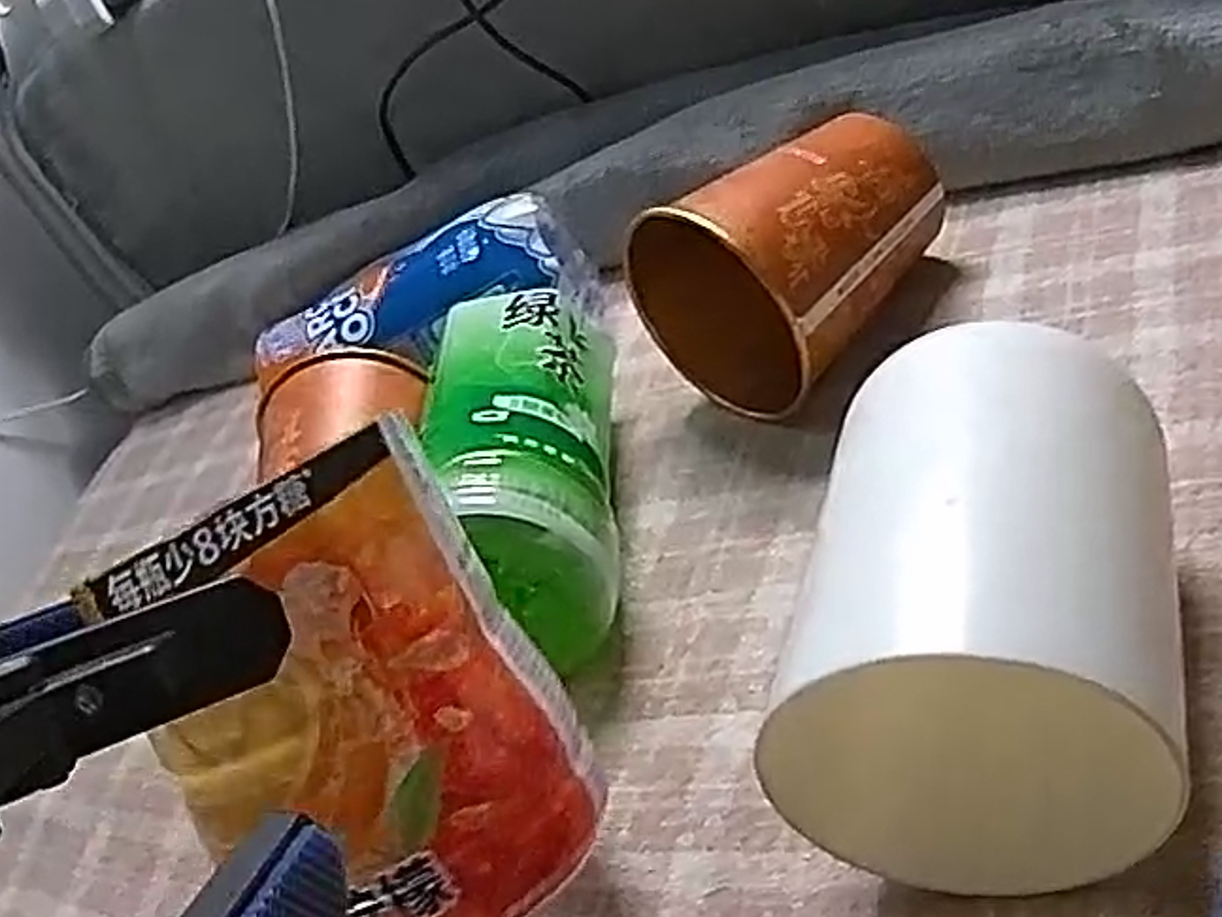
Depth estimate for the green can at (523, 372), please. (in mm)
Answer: Close to 326mm.
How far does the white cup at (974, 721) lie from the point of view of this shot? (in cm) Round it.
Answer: I'd estimate 18cm.
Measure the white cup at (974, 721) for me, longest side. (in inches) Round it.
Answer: I'd say 4in.
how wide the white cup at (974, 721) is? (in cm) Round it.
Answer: 6cm, roughly.
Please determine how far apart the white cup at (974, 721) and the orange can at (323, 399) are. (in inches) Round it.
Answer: Somewhere around 10in.
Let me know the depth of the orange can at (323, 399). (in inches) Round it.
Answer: Around 14in.
